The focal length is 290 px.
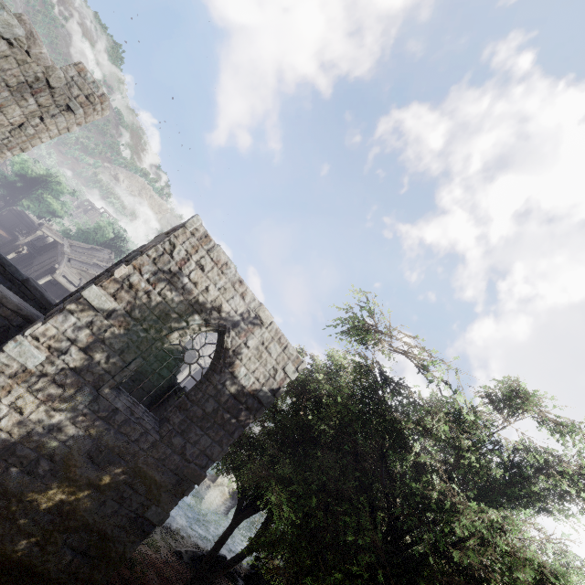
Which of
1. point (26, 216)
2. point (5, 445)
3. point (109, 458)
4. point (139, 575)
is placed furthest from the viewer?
point (26, 216)

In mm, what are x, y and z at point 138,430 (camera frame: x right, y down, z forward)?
(-3988, 3586, 7574)

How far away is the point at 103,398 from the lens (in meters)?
7.10

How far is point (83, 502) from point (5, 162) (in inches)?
2914

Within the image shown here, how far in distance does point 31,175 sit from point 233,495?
49263mm

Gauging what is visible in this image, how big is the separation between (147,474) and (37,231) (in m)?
37.7

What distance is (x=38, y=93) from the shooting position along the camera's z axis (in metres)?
8.64

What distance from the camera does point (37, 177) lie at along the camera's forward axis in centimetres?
4103

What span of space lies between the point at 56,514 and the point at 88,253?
3717 cm

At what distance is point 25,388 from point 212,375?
13.4 ft

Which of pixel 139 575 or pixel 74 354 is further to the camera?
pixel 139 575

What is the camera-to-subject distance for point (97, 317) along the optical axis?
22.6 feet

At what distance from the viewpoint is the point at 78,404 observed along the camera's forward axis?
22.4 feet

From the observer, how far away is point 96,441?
7.09 metres

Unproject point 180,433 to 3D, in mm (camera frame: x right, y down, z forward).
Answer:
(-3125, 3942, 8164)

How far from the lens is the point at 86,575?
7242mm

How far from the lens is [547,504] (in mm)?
7055

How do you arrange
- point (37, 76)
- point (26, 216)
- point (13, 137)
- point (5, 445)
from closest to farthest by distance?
point (5, 445) → point (37, 76) → point (13, 137) → point (26, 216)

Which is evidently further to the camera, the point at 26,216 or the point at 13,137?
the point at 26,216

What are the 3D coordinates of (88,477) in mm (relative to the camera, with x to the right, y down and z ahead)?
(-4938, 4474, 7070)

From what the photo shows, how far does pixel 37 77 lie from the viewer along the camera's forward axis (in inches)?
316

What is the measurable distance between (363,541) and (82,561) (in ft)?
22.6

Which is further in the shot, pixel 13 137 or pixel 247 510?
pixel 247 510
